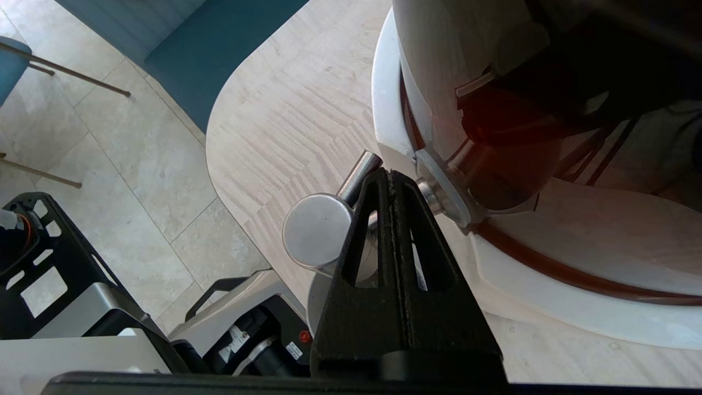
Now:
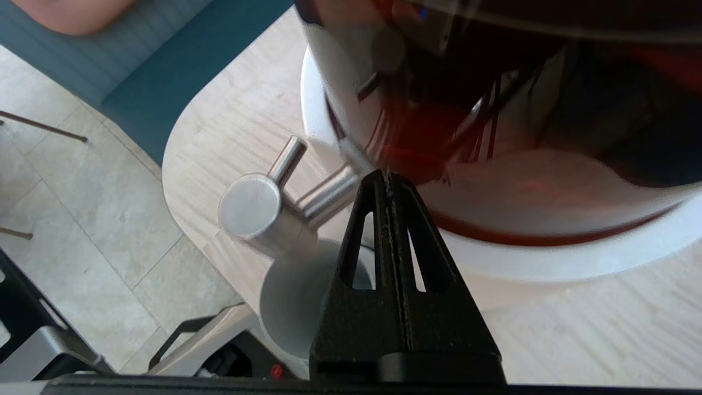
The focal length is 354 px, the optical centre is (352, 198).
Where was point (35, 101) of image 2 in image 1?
[83, 53]
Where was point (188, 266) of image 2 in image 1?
[223, 226]
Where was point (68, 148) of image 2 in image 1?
[113, 102]
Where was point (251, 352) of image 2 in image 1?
[280, 315]
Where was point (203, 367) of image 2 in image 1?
[234, 325]
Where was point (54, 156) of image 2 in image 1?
[99, 109]
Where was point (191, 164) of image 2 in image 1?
[234, 136]
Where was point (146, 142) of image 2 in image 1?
[186, 103]
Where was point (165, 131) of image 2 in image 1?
[206, 93]
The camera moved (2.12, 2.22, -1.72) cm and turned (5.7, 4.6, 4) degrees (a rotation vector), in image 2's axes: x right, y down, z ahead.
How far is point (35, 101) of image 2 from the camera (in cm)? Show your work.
In image 1: (83, 53)
Lens distortion: small
Corrected for the turn = (83, 53) rotated by (-5.7, -4.6, -4) degrees = (37, 105)
Disparity in y = 105 − 101 = 4 px, too small to triangulate
Estimated depth ≈ 176.9 cm
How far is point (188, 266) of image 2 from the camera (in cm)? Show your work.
In image 1: (223, 226)
Lens distortion: small
Corrected for the turn = (223, 226) rotated by (-5.7, -4.6, -4) degrees = (191, 274)
Disparity in y = 274 − 266 = 8 px, too small to triangulate
Estimated depth ≈ 127.9 cm
